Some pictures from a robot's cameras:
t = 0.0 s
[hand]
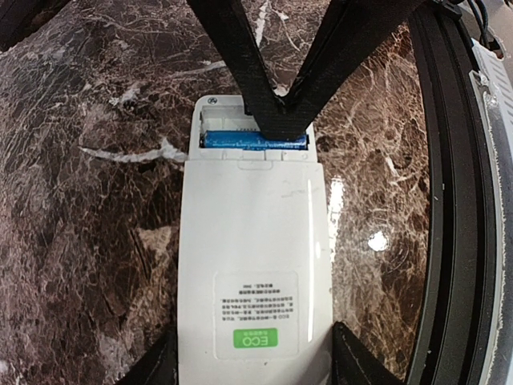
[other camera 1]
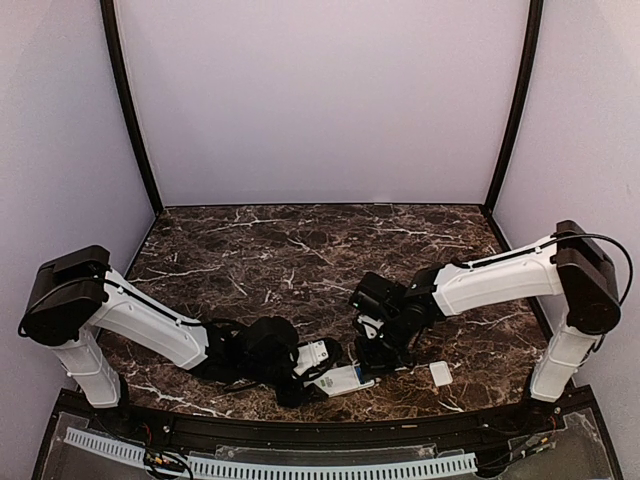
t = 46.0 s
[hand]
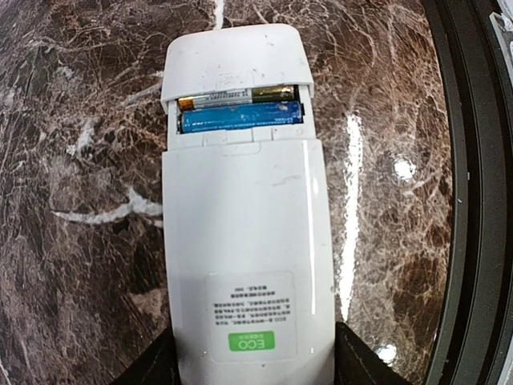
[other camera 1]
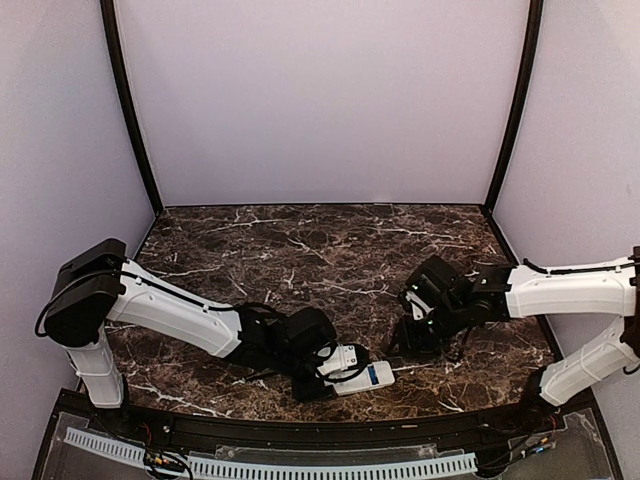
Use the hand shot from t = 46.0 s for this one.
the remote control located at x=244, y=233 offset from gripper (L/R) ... left 0.4 cm
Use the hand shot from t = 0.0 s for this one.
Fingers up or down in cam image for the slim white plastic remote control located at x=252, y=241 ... up
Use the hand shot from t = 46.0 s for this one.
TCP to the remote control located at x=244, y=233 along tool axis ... 1.0 cm
